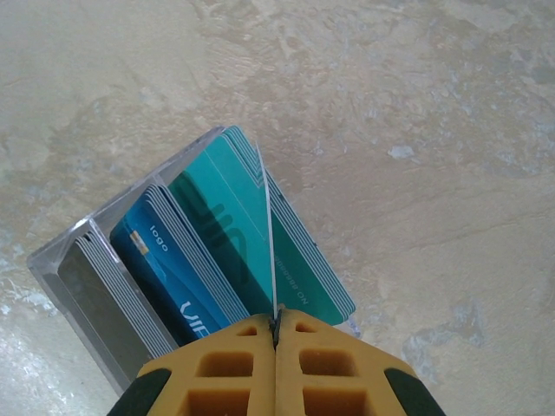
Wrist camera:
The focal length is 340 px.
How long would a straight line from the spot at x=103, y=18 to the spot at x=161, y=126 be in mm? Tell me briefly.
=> The distance from the spot at x=103, y=18 to the spot at x=161, y=126 is 71mm.
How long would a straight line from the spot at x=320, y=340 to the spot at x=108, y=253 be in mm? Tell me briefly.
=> The distance from the spot at x=320, y=340 to the spot at x=108, y=253 is 105mm.
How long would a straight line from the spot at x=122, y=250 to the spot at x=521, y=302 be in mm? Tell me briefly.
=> The distance from the spot at x=122, y=250 to the spot at x=521, y=302 is 235mm.
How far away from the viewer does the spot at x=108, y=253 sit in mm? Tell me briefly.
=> From the lens, the spot at x=108, y=253 is about 142mm away.
